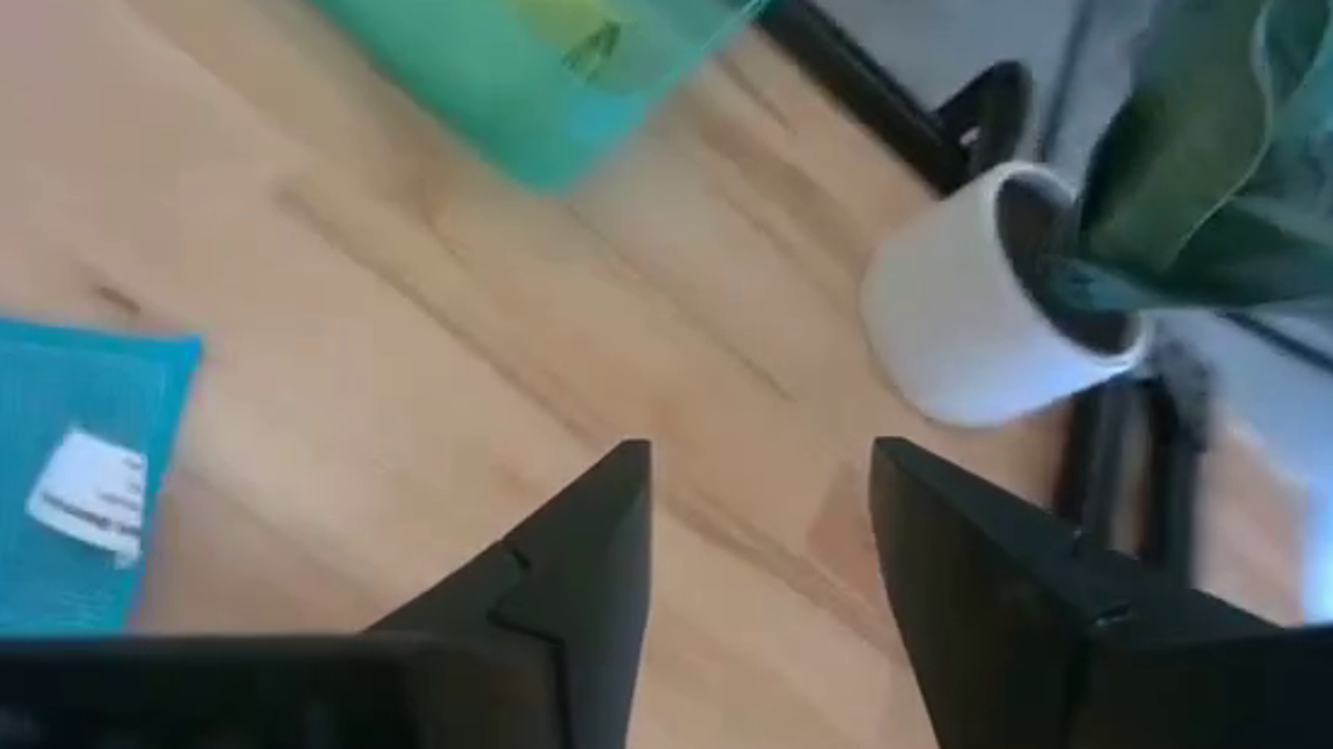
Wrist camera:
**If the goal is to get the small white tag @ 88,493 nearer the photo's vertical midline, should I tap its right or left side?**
Left.

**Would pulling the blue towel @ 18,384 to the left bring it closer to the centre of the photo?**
No.

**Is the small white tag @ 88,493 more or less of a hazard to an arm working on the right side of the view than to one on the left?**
Less.

